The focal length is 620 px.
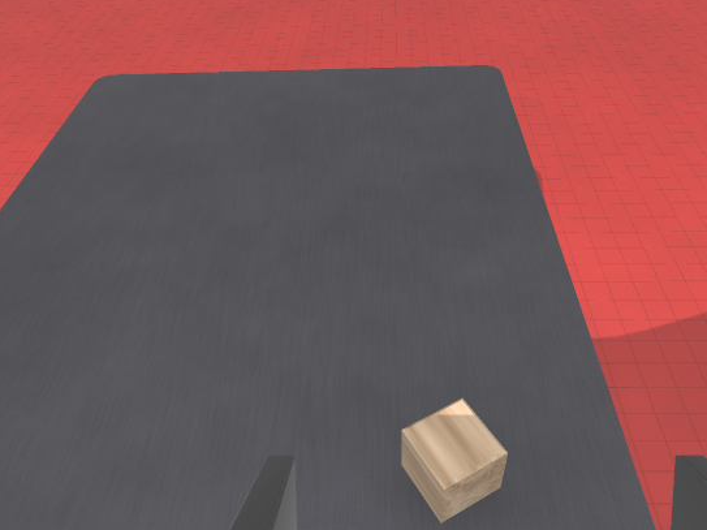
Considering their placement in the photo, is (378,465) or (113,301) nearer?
(378,465)

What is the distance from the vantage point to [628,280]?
0.25 meters

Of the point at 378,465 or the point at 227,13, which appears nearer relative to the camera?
the point at 378,465

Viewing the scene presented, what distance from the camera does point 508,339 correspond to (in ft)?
0.77

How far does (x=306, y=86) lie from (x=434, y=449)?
0.913ft

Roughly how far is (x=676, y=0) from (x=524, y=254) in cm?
34.1

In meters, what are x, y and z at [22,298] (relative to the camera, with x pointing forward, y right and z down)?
(0.263, -0.137, 0.014)

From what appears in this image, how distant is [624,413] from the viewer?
20.8 cm

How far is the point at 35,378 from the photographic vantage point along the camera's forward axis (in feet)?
0.76

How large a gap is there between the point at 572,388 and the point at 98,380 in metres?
0.17

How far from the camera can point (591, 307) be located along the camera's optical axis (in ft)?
0.80

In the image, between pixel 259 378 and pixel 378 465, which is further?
pixel 259 378

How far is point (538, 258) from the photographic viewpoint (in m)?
0.27

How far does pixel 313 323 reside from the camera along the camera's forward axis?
0.24m

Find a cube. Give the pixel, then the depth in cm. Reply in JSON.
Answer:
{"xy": [452, 459], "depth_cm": 17.4}

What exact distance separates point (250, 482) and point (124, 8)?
0.45m

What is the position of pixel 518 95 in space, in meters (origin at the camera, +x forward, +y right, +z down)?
(0.375, 0.100, -0.103)

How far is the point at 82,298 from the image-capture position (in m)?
0.26
